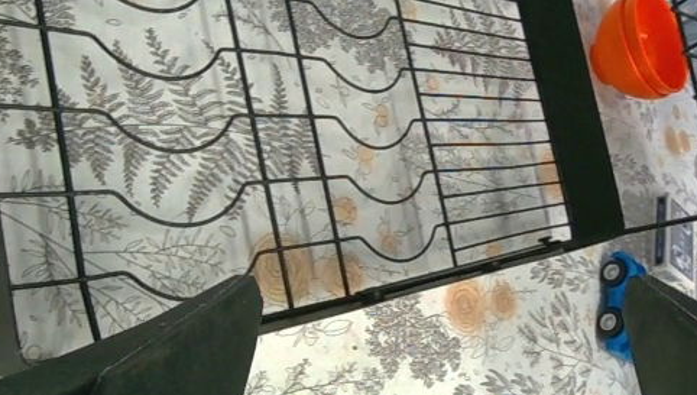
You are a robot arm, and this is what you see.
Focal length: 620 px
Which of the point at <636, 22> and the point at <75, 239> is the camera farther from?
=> the point at <636, 22>
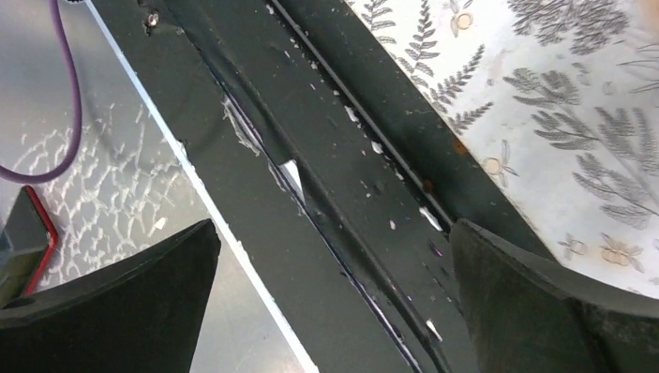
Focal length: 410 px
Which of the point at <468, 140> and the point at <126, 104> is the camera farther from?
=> the point at <126, 104>
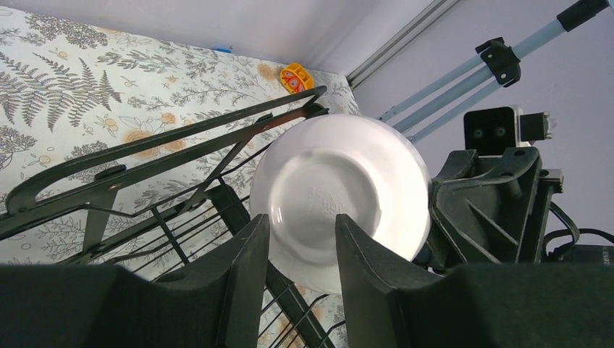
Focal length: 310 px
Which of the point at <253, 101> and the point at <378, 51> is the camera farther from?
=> the point at <378, 51>
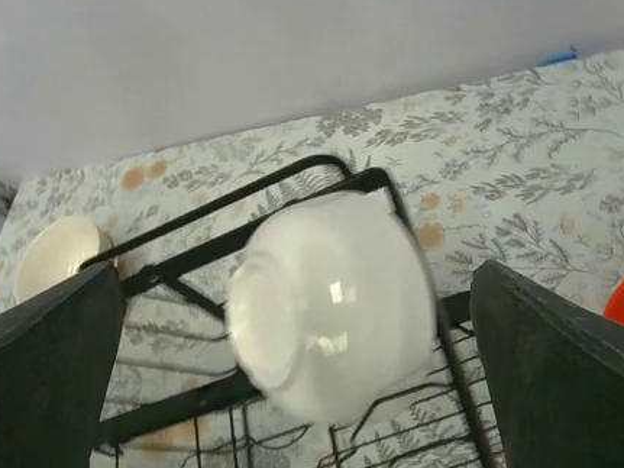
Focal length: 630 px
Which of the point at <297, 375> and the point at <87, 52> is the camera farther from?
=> the point at <87, 52>
